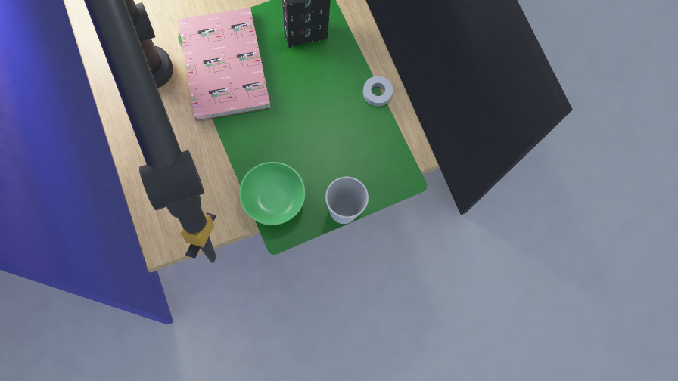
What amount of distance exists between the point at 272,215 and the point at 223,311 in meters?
0.844

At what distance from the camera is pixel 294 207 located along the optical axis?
1.354m

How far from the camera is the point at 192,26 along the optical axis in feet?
4.749

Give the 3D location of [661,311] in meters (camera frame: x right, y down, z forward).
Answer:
(1.084, 0.408, 2.168)

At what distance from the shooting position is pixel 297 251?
2.159 metres

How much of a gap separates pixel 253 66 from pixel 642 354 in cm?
160.3

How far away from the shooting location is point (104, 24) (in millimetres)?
914

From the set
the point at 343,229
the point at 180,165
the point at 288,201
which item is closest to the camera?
the point at 180,165

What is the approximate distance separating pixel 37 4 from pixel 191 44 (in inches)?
23.50

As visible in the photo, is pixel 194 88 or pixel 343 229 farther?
pixel 343 229

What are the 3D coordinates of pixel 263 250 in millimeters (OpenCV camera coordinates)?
(-251, 201, 2154)

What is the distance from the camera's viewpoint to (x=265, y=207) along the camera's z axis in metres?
1.363

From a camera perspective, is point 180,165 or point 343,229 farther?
point 343,229

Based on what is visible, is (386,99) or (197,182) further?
(386,99)

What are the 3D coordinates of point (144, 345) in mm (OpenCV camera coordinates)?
(-620, 492, 2053)

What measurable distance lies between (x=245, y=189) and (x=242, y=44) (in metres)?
0.338

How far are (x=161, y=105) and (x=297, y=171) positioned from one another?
483 millimetres

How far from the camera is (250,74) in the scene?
1.423 meters

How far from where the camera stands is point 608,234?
223.1 centimetres

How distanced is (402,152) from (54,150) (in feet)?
2.452

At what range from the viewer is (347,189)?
1.333 m

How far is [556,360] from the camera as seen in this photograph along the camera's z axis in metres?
2.108

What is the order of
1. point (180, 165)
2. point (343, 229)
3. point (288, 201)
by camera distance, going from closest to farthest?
1. point (180, 165)
2. point (288, 201)
3. point (343, 229)
